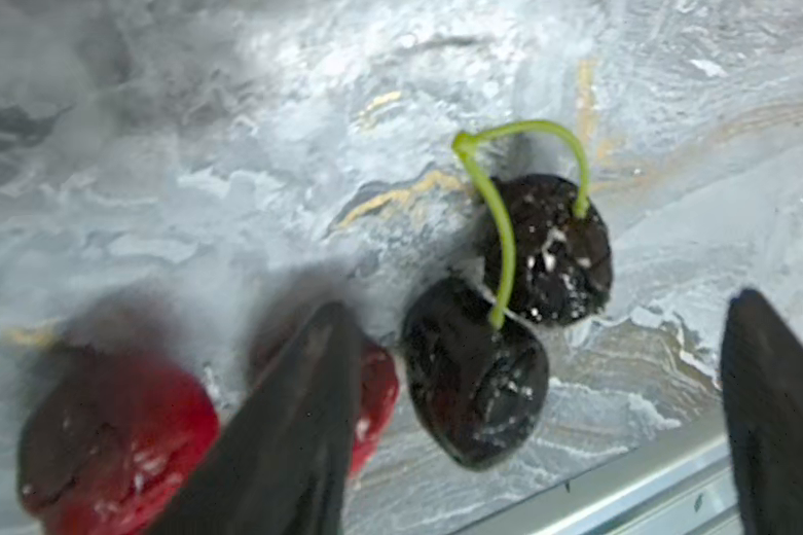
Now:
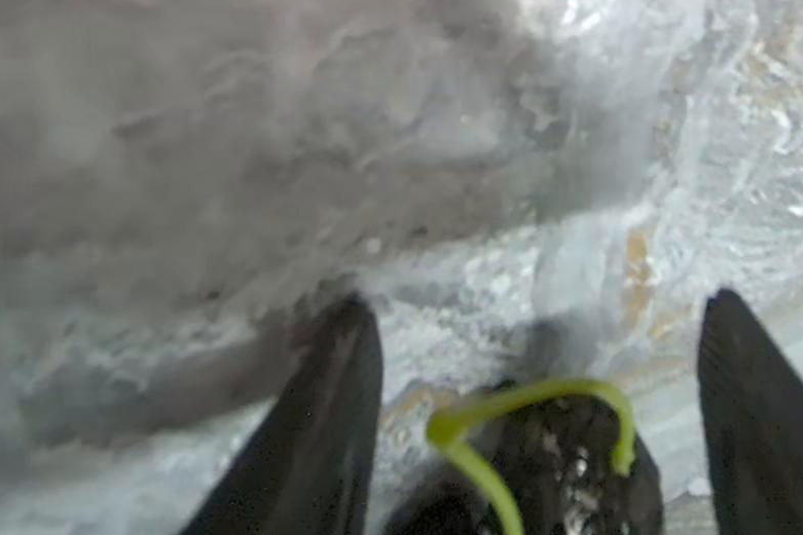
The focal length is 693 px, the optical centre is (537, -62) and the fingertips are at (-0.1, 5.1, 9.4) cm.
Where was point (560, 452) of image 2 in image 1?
[538, 203]
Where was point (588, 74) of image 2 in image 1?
out of view
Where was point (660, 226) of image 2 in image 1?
[600, 60]
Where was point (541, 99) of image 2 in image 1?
out of view
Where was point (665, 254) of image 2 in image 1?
[605, 85]
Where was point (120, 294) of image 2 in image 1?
[249, 52]
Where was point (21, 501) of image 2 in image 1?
[166, 215]
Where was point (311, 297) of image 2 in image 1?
[365, 77]
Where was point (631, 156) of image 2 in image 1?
out of view
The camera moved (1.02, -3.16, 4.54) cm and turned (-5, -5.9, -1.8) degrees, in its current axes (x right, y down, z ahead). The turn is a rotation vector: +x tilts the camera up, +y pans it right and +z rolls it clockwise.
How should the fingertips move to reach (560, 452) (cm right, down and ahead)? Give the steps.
Match in image 1: (538, 203)
Lens distortion: small
Corrected for the turn = (538, 203) rotated by (5, 5.9, 1.8) degrees = (601, 138)
Disparity in y = 138 - 452 = -314 px
Pixels from centre = 138 - (-62) = 200 px
Depth = (focal length × move down - pixels from centre × move ahead) / disparity = (693 × (-3.16) - 200 × 4.54) / (-314) = (-2189.88 - 908) / (-314) = -3097.88 / (-314) = 9.9 cm
Right of the camera ≈ 0.3 cm
Down from the camera ≈ 6.8 cm
From the fingertips = (right, down, depth) - fingertips = (0.3, 6.8, 9.9) - (-0.1, 5.1, 9.4) = (0.4, 1.7, 0.5) cm
If I closed now, would that point be between the fingertips? maybe
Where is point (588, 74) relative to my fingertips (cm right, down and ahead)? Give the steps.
Match in image 1: out of view, so can't triangulate
Depth by eye ≈ 9.6 cm
Right of the camera = (x - centre x) × depth / focal length = (588 - 537) × 9.6 / 693 = 0.7 cm
Down from the camera = (y - centre y) × depth / focal length = (74 - (-62)) × 9.6 / 693 = 1.9 cm
From the fingertips = (right, down, depth) - fingertips = (0.7, 1.9, 9.6) - (-0.1, 5.1, 9.4) = (0.8, -3.2, 0.2) cm
If I closed now, would that point be between the fingertips? no
